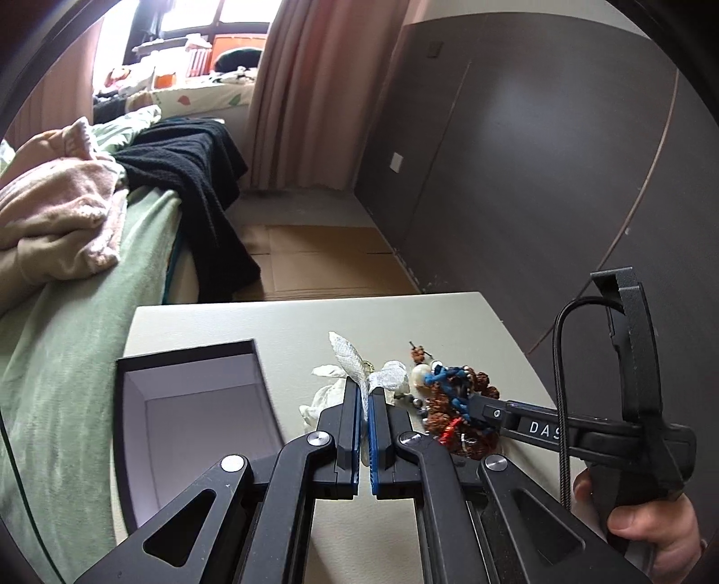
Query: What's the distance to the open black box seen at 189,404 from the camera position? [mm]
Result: About 174 mm from the camera.
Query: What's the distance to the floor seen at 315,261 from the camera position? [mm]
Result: About 1079 mm from the camera.
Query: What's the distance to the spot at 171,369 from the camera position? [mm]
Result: About 152 mm from the camera.
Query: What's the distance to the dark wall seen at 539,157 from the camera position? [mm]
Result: About 528 mm from the camera.
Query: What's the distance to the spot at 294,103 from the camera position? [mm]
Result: About 1054 mm from the camera.
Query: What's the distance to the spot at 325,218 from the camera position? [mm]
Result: About 1345 mm from the camera.
